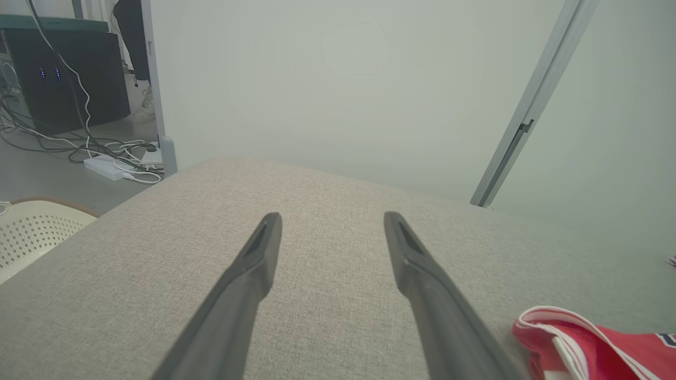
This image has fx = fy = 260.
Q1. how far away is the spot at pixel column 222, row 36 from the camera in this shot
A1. 63.6 cm

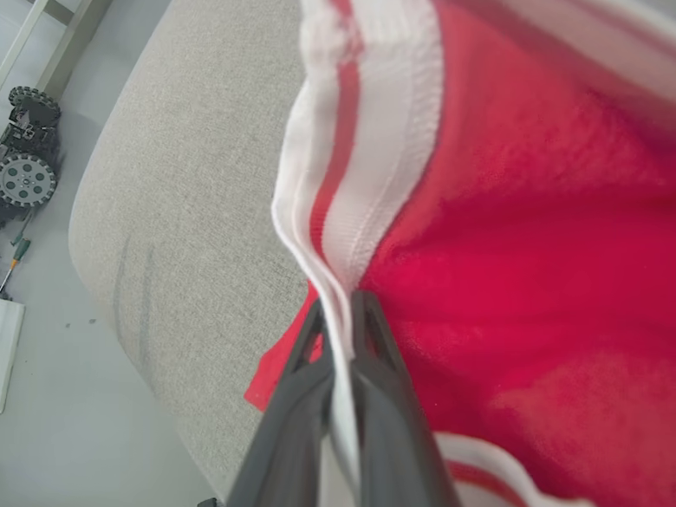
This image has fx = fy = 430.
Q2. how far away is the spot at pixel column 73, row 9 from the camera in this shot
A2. 173.3 cm

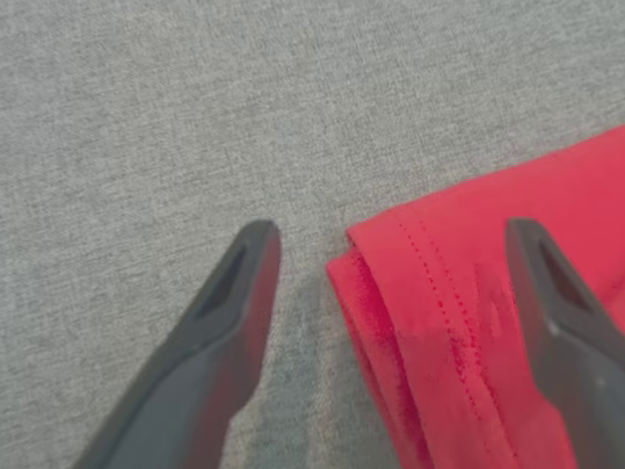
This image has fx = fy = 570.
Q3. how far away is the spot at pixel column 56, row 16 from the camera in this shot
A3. 18.4 cm

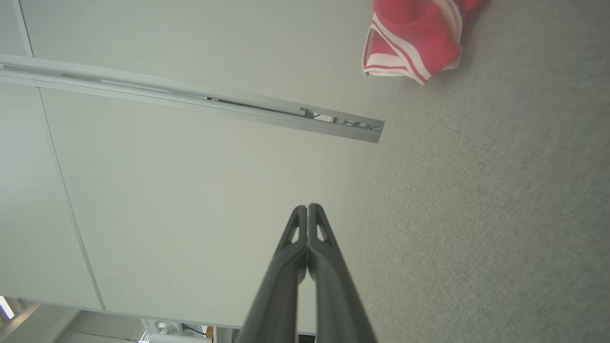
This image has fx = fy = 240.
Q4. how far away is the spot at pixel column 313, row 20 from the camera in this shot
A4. 58.1 cm

